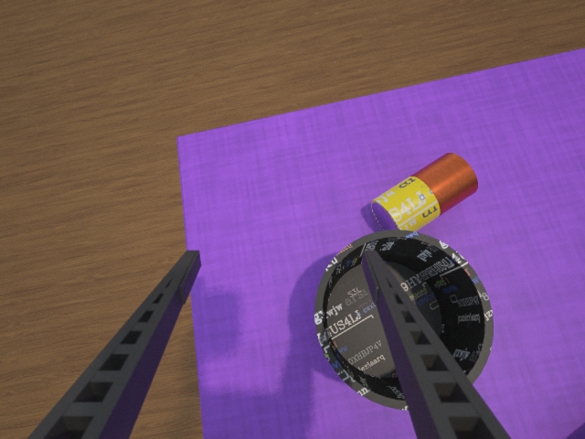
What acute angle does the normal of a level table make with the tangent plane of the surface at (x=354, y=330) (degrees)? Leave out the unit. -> 90
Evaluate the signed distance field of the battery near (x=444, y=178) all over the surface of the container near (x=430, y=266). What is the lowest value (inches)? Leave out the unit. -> 0.3
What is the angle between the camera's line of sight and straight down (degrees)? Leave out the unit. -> 18
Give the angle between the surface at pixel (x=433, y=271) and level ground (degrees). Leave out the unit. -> 88
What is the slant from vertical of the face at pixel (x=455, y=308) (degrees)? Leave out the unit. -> 2
